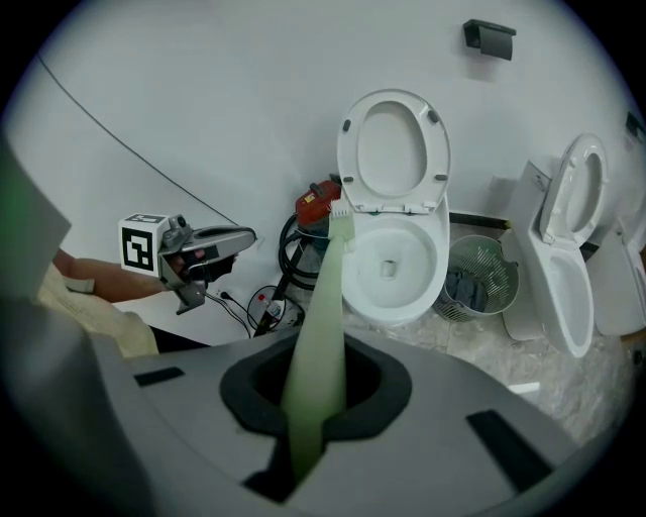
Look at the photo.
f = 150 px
Question: Is the spot at pixel 386,163 more remote from the camera than the spot at pixel 436,141?
Answer: Yes

Question: the depth at the spot at pixel 244,160?
Answer: 671 millimetres

Question: I'm wondering how far the spot at pixel 408,340 is from the spot at pixel 386,163.
Answer: 786 millimetres

Question: Given 1400 millimetres, is the spot at pixel 381,266 nearer the camera than that?
Answer: Yes

Question: Given the spot at pixel 305,168 and the spot at pixel 408,340, return the one farther from the camera.
Answer: The spot at pixel 305,168

